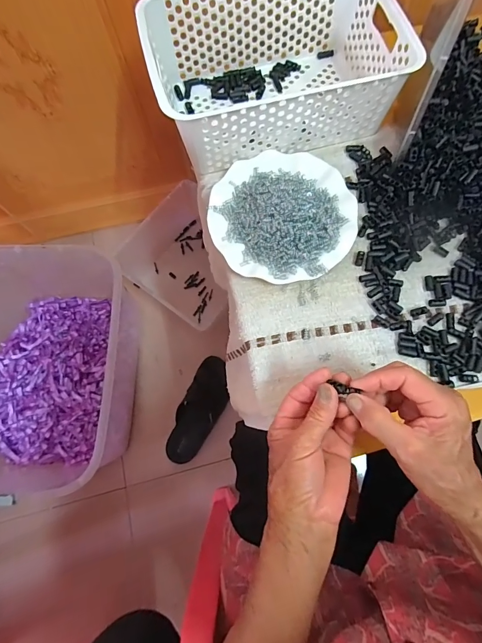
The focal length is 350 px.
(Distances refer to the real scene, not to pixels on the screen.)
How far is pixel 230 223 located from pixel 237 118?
0.387 ft

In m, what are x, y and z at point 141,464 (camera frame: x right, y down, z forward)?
(-0.232, 0.331, 0.840)

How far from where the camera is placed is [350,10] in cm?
46.2

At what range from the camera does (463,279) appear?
414 mm

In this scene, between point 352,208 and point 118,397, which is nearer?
point 352,208

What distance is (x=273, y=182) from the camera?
1.418 ft

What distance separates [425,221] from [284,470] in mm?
343

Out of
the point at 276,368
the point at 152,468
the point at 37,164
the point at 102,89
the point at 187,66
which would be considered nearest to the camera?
the point at 276,368

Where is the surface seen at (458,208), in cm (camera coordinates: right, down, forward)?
(27.2, -14.1, 42.0)

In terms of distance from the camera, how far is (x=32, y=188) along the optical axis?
2.595 ft

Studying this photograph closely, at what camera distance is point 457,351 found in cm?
39.4

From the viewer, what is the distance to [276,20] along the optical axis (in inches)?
18.27

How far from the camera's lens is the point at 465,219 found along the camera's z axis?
0.422 meters

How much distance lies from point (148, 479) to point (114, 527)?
0.125 metres

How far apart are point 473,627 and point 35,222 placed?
1.107 m

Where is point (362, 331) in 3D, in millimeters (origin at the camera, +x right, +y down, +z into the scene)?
(145, 12, 411)

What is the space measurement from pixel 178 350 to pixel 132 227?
15.87 inches

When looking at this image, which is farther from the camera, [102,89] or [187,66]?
[102,89]

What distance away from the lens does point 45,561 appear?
2.731 feet

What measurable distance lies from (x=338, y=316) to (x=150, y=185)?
2.261 feet

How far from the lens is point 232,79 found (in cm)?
50.5

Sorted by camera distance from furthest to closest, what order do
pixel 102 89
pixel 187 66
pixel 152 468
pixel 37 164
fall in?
pixel 152 468 > pixel 37 164 > pixel 102 89 > pixel 187 66

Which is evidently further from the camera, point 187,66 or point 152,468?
point 152,468
